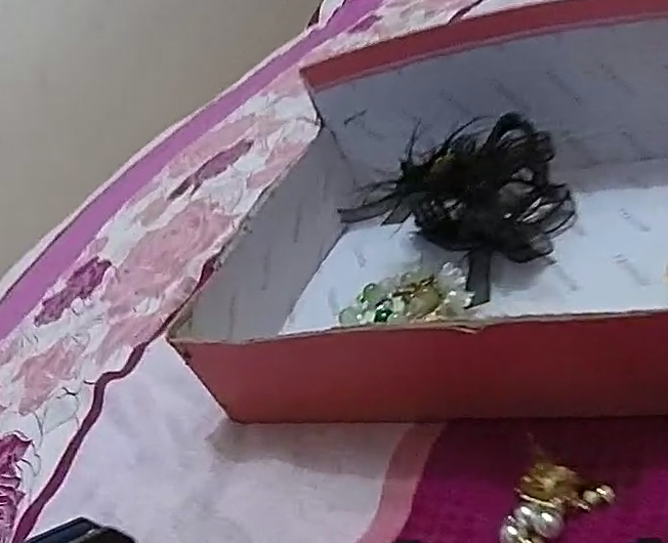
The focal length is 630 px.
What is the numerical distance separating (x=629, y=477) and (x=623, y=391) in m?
0.02

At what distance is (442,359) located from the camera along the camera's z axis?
173 mm

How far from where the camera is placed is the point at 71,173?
1.70m

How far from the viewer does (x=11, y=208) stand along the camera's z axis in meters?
1.55

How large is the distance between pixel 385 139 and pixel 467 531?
0.22 metres

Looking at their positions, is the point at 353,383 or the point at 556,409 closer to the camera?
the point at 556,409

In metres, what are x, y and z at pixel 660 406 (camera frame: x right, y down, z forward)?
(0.089, 0.036, 0.153)

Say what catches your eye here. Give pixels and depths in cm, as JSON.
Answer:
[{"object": "box", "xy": [575, 384], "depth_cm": 15.9}]

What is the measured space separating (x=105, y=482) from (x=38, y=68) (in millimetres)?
1686

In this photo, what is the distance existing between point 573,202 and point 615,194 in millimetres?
22

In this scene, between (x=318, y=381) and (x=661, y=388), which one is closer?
(x=661, y=388)

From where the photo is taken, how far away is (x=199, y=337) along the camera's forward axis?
24.5 cm

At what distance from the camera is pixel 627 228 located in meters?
0.23

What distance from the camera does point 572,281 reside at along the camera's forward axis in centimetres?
22.0

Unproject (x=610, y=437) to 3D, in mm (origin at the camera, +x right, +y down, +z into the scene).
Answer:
(76, 46, 159)

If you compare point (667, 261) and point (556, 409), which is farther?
point (667, 261)

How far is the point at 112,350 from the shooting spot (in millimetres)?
372

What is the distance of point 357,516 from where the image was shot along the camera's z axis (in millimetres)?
182
